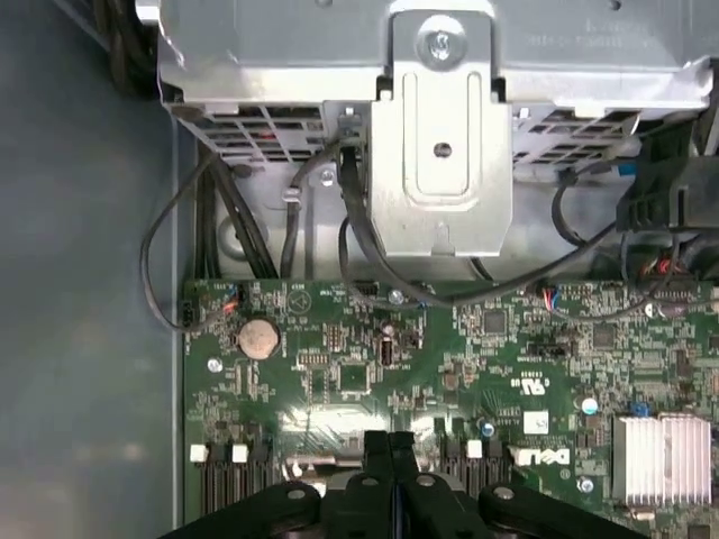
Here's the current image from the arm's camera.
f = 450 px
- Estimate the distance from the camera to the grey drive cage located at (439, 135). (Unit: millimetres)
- Estimated at 151 mm.
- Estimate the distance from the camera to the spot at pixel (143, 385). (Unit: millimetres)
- Estimated at 192 mm.
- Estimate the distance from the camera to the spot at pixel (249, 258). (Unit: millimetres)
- Estimated at 241 mm.
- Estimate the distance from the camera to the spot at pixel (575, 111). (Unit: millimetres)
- Estimated at 159 mm.
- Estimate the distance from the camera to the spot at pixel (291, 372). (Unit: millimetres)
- Estimated at 232 mm.
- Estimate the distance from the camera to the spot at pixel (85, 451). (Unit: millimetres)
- Estimated at 147 mm.
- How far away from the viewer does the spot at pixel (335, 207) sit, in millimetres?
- Depth: 246 mm.
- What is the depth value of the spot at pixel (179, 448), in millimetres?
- 228 mm or so.
